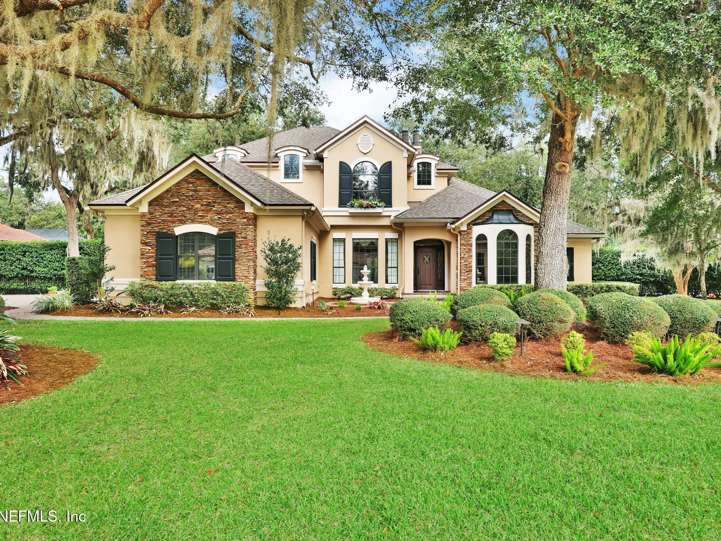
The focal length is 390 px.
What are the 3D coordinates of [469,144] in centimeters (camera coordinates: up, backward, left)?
(965, -2997, -831)

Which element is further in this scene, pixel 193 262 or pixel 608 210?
pixel 608 210

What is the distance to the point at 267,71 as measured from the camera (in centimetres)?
711

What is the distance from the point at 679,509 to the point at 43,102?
9780mm

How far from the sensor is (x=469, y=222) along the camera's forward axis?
583 inches

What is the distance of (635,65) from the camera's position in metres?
6.77

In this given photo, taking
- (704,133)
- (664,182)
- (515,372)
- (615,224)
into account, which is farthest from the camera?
(615,224)

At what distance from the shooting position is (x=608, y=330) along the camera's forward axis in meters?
6.42

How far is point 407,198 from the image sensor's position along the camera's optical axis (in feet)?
55.7

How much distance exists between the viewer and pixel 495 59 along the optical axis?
25.6 ft

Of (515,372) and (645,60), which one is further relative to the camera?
(645,60)

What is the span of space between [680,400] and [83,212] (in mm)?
26141

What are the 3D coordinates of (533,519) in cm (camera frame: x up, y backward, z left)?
(-143, -225, -99)

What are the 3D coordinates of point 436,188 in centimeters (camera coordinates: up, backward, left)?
(362, -1729, -333)

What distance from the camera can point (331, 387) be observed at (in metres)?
4.51

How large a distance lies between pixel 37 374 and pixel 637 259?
23783 millimetres

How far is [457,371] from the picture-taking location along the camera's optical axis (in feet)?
17.3

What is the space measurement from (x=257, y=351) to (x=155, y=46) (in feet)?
16.7

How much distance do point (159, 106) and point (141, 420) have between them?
578 cm

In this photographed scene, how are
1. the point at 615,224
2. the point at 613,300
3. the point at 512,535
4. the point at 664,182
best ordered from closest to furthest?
1. the point at 512,535
2. the point at 613,300
3. the point at 664,182
4. the point at 615,224

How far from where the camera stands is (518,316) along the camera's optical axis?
673 cm

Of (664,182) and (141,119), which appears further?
(664,182)

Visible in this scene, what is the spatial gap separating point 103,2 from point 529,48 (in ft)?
24.7
